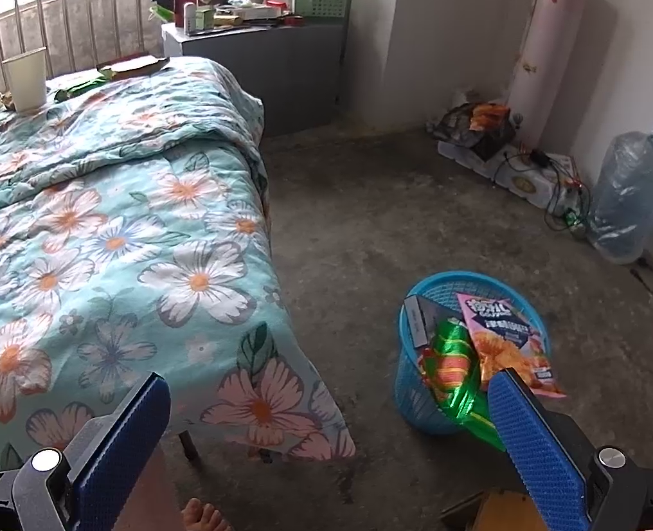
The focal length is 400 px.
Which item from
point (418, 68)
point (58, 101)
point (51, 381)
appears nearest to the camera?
point (51, 381)

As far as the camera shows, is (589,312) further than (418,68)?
No

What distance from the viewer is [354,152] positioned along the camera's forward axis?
132.5cm

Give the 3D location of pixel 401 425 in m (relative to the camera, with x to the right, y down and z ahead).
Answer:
(0.138, 0.295, 0.679)

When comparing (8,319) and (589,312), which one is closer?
(8,319)

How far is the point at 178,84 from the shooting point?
448 mm

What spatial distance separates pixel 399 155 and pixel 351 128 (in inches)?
9.61

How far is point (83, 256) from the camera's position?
0.247 meters

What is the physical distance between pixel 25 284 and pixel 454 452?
2.298 feet

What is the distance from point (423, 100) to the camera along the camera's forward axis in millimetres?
1436

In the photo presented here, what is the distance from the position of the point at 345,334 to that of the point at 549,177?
910 millimetres

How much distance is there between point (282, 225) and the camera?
1030 millimetres

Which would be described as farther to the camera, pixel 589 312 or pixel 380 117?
pixel 380 117

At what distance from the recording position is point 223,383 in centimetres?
20.7

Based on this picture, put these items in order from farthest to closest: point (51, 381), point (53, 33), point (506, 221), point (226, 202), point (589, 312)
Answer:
1. point (53, 33)
2. point (506, 221)
3. point (589, 312)
4. point (226, 202)
5. point (51, 381)

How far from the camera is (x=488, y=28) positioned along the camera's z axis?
4.260 feet

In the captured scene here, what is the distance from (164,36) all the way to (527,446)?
152.1 centimetres

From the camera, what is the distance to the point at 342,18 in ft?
3.911

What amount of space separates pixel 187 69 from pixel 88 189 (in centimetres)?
28.5

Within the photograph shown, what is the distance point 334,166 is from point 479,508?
3.487 ft

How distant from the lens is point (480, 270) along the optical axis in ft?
3.176

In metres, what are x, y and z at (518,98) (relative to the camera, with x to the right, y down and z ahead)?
(0.686, -0.602, 1.204)

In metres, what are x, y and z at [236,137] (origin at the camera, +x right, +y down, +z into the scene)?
(-0.091, -0.129, 0.377)
